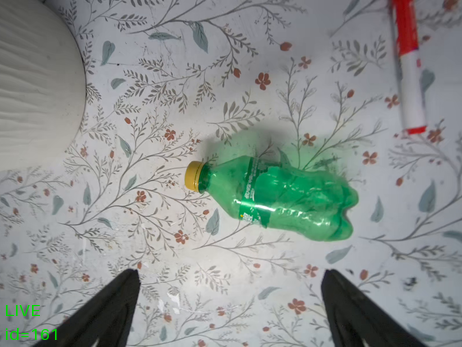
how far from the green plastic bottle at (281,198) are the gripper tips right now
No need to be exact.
Approximately 9 cm.
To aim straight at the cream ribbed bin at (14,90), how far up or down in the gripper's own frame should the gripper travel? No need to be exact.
Estimate: 7 cm up.
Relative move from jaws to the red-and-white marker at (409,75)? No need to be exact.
16 cm to the right, 8 cm up and 13 cm forward, gripper frame.
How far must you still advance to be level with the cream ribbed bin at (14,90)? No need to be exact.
15 cm from the fingertips.
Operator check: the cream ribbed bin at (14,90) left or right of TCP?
For the cream ribbed bin at (14,90), it's left.
